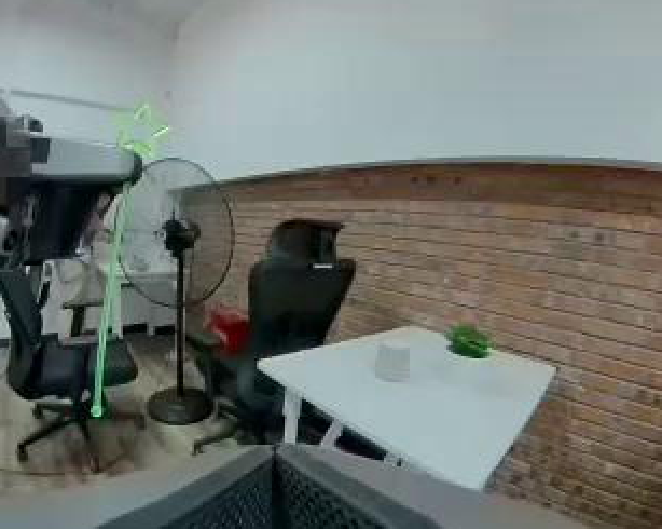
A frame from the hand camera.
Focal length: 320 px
The small white cup at (393, 361) and the little green plant at (471, 337) are 8.2 in apart.
The estimated depth of the spot at (492, 63) from the camera is 42.4 in.
Going straight from the white table at (445, 415) to the spot at (296, 394) covers 13.6 in.
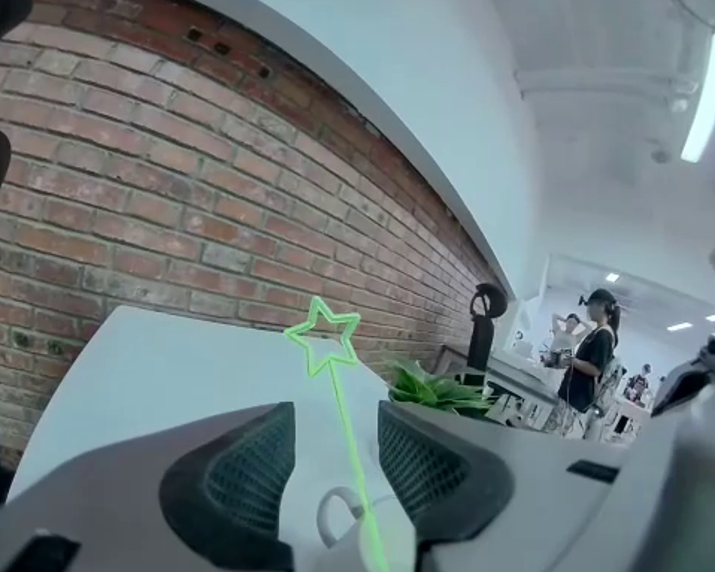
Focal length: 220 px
The spot at (230, 378) and the spot at (533, 283) are 121.9 in apart.
The estimated depth of the spot at (505, 321) from the camera is 99.1 in.
Going straight from the spot at (339, 454) to the spot at (157, 308) covers 19.1 in.
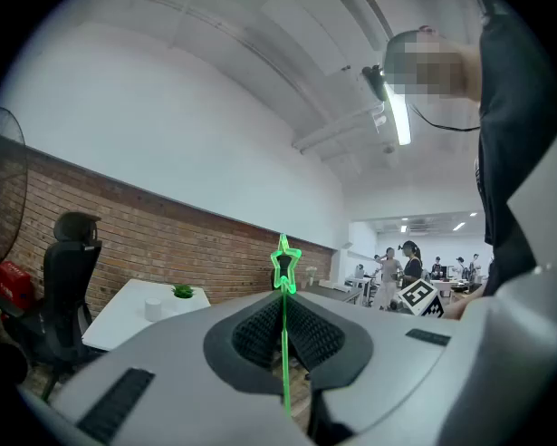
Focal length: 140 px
The spot at (321, 286) and the spot at (224, 297) are 57.2 in apart.
The estimated depth of the spot at (227, 273) from the camera is 51.8 in.
Going straight from the spot at (227, 273) to the spot at (303, 129) covers 94.3 in.
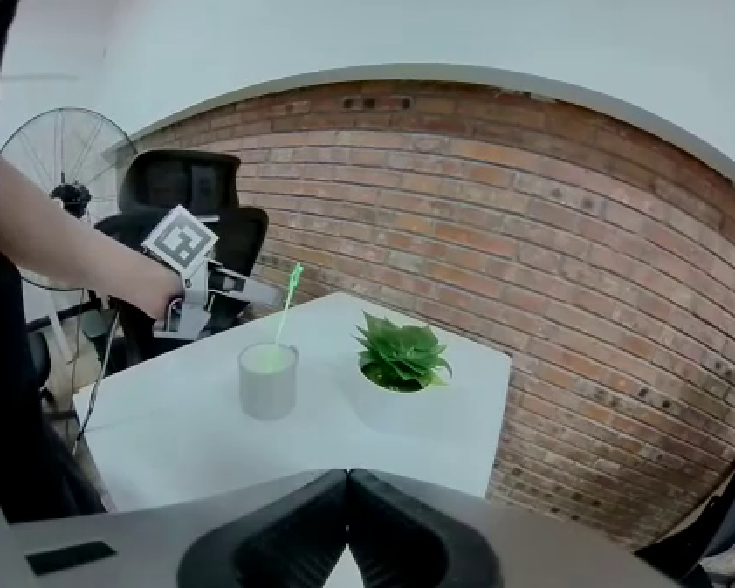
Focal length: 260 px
The cup at (267, 381) and the spot at (267, 245) are 33.8 in apart.
The estimated depth of the cup at (267, 381) from the camera is 12.9 in.
Going straight from the brick wall at (573, 290) to the spot at (274, 417) covers 30.9 in.
